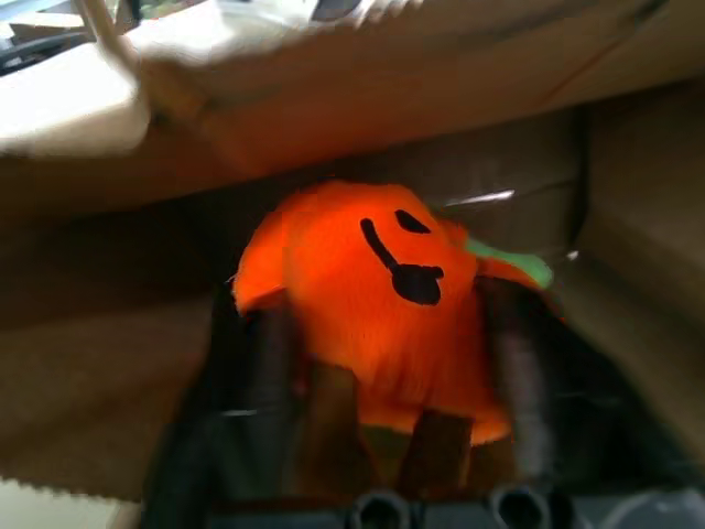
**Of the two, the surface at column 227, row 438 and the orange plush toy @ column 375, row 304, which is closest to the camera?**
The surface at column 227, row 438.

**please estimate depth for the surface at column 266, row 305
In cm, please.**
9.6 centimeters.

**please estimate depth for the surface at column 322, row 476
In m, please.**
0.075 meters.

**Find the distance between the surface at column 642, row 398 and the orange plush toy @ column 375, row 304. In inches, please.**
1.9 inches.

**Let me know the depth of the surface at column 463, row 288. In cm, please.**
10.0 centimeters.

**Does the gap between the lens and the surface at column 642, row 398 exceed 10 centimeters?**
No.

